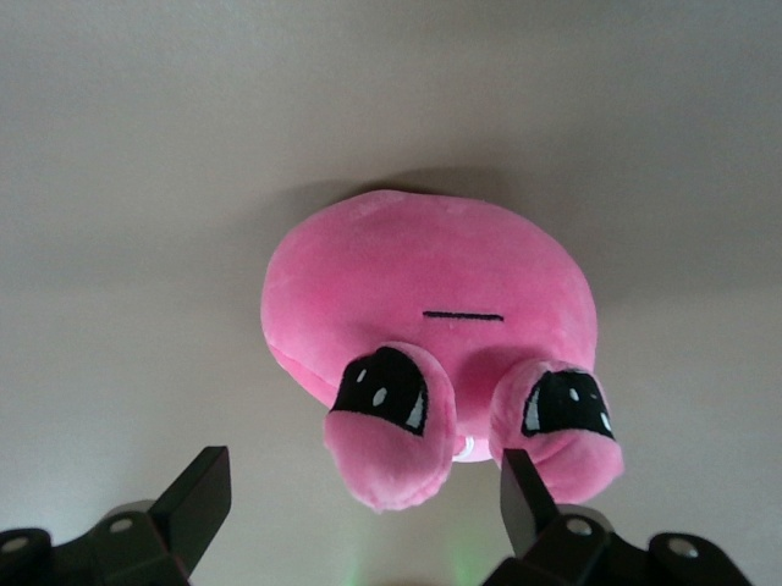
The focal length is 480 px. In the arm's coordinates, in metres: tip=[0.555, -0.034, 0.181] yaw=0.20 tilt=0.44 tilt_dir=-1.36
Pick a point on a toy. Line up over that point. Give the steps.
Toy: pixel (429, 293)
Where the gripper would land: (365, 477)
Error right in the picture ≈ 0.026 m
Error up in the picture ≈ 0.033 m
Picture right, in the arm's axes = (cos(yaw), sin(yaw)) = (cos(0.20), sin(0.20)) = (0.980, 0.199)
Picture up, in the arm's axes = (-sin(yaw), cos(yaw)) = (-0.199, 0.980)
Move = error right × picture right + error up × picture up = 0.026 × (0.980, 0.199) + 0.033 × (-0.199, 0.980) = (0.019, 0.038) m
New position = tip + move = (0.555, -0.034) + (0.019, 0.038) = (0.574, 0.004) m
Length of the move = √(0.019² + 0.038²) = 0.042 m
Lined up before the move (within 0.02 m)? 0.042 ≥ 0.02, so no
